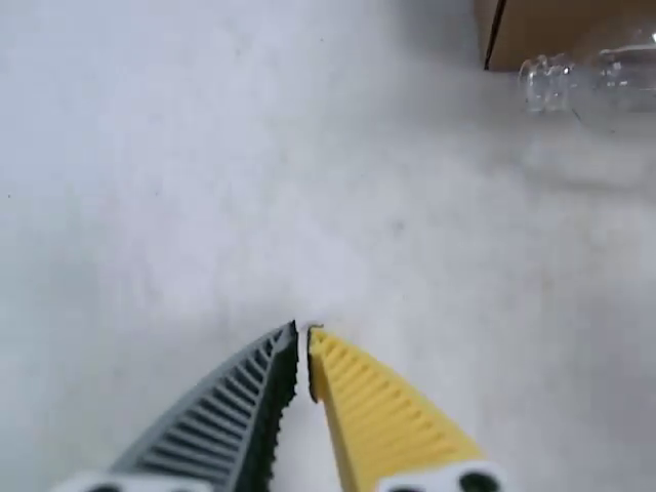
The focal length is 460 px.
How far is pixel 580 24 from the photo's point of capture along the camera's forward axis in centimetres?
16.3

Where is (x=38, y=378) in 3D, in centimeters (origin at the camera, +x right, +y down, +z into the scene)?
(-10.3, 5.0, 17.0)

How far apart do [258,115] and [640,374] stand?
0.17 metres

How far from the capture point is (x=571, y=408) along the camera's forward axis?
5.98 inches

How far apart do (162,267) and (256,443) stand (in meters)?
0.10

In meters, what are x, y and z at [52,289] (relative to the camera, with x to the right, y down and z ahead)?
(-0.102, 0.018, 0.178)

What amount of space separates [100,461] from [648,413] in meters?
0.18

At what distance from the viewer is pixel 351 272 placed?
0.17m

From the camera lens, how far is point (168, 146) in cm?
18.8

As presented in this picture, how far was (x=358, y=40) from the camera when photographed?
19.1 centimetres

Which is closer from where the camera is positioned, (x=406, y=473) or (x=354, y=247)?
(x=406, y=473)

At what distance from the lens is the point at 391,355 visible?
0.16m

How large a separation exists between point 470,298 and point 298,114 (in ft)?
0.32

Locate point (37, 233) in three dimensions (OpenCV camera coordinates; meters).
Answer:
(-0.112, -0.004, 0.184)

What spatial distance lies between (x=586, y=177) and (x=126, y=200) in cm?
17.4

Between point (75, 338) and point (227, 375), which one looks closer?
point (227, 375)

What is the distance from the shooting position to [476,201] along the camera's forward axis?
0.562 ft

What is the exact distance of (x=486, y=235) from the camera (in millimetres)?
168

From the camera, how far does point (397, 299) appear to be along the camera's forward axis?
165mm

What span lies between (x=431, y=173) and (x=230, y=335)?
96mm

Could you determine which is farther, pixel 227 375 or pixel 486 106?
pixel 486 106
